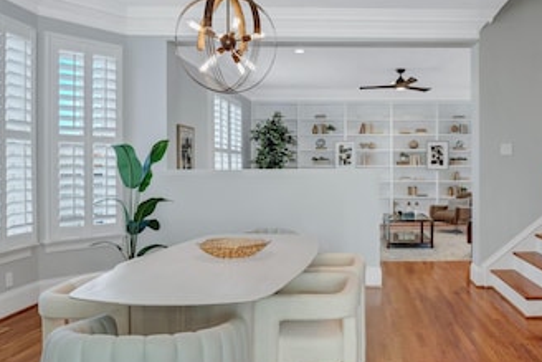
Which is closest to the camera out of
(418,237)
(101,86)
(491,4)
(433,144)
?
(491,4)

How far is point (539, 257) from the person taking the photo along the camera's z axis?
4.55m

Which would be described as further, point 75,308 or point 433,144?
point 433,144

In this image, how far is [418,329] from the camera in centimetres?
374

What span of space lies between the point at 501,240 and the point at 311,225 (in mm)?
1918

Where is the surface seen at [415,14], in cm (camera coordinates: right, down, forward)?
(143, -165, 486)

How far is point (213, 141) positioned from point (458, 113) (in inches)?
218

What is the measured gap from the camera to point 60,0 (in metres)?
4.88

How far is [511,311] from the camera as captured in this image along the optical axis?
4027mm

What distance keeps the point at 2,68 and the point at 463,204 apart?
24.3 ft

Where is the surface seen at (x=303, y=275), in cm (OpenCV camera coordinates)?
(19, 51, 283)

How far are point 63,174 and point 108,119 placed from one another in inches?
25.5

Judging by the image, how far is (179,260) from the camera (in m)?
2.77

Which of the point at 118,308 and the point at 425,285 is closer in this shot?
the point at 118,308

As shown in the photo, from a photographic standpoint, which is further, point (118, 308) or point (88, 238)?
point (88, 238)

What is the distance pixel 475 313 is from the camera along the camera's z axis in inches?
160

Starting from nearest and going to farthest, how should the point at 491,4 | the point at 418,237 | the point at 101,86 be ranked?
the point at 491,4 → the point at 101,86 → the point at 418,237

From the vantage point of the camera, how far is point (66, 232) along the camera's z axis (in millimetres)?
5091

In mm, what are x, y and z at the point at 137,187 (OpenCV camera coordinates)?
(-1137, 49, 4919)

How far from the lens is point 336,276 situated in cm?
275

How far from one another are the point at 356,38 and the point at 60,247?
3369 millimetres

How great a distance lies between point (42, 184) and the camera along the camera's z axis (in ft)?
16.3

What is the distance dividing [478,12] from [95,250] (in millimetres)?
4322
